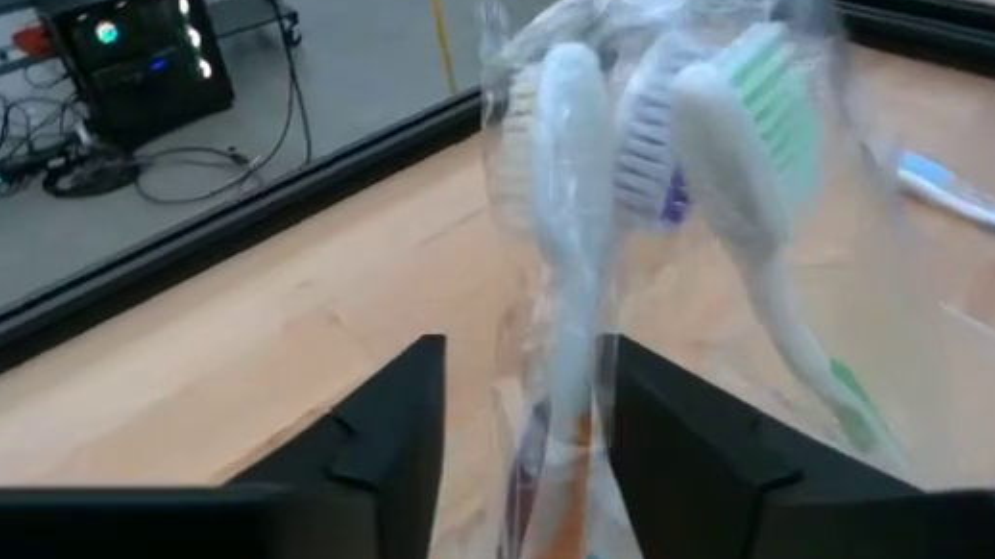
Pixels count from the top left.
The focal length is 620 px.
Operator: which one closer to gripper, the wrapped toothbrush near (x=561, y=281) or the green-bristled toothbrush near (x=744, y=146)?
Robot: the wrapped toothbrush
